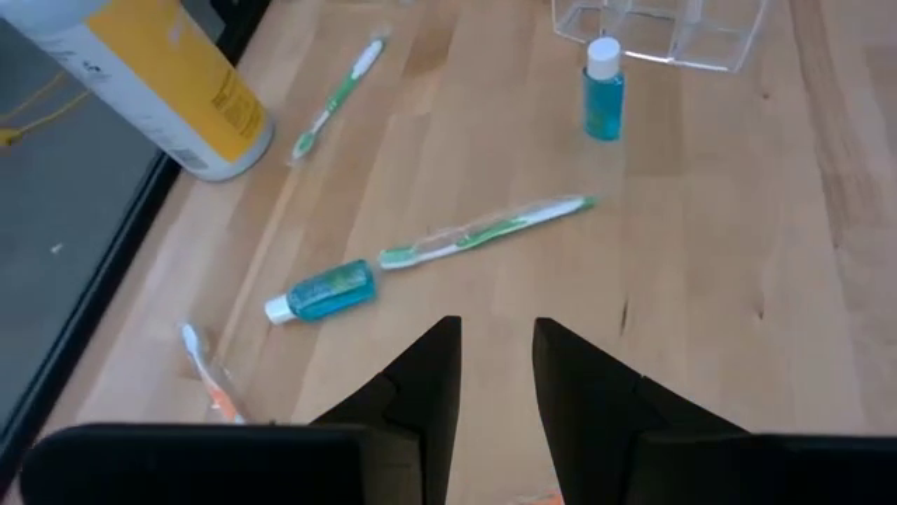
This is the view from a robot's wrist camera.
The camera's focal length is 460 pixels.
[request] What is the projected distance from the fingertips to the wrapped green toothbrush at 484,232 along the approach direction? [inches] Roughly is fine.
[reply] 11
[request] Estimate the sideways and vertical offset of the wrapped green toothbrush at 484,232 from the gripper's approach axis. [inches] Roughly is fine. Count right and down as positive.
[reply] [1, 2]
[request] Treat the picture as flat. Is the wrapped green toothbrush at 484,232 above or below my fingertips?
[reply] above
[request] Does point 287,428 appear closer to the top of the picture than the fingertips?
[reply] no
